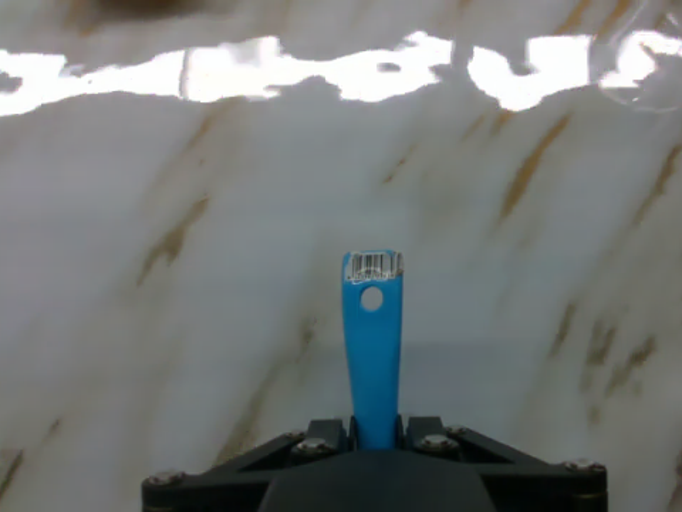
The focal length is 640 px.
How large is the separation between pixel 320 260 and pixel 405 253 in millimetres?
43

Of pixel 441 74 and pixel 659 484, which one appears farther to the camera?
pixel 441 74

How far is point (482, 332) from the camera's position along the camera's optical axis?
0.309 meters

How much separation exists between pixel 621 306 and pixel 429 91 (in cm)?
14.7

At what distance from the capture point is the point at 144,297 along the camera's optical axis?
12.64 inches

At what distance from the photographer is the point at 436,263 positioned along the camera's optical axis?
12.49 inches

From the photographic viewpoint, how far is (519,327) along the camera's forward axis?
0.308 meters

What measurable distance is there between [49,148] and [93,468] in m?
0.160

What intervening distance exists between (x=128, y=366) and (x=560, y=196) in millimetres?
228

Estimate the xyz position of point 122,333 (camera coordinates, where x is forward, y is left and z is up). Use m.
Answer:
(0.318, 0.104, -0.037)

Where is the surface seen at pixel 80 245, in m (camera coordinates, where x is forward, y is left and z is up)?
(0.329, 0.128, 0.005)

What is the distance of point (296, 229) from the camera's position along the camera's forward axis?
1.067 feet

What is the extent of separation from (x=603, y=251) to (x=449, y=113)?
0.106 m

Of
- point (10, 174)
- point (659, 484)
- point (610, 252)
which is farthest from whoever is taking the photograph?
point (10, 174)

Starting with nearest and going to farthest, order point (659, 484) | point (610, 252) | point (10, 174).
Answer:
point (659, 484) → point (610, 252) → point (10, 174)

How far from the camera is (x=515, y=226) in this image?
32.0 cm

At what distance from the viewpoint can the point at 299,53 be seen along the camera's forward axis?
34.7 cm

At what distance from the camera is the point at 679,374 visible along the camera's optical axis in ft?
0.982

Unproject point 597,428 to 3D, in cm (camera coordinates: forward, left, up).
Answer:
(29.6, -12.1, -8.1)

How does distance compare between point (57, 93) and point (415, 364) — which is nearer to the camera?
point (415, 364)

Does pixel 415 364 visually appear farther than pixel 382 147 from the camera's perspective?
No

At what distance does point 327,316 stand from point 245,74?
137 mm

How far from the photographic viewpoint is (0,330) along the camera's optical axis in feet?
1.054
